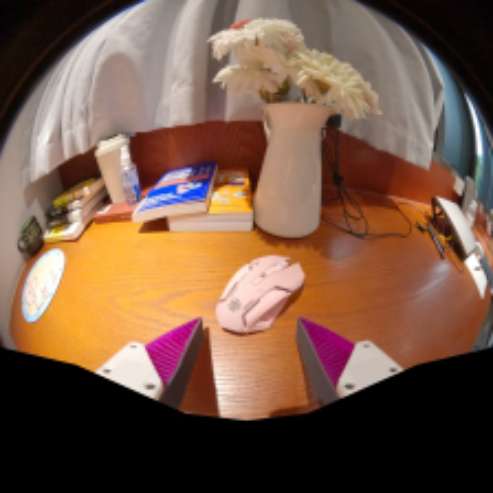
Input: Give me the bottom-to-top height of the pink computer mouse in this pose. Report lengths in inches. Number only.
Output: 1.5
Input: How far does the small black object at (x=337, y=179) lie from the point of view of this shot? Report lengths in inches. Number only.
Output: 12.3
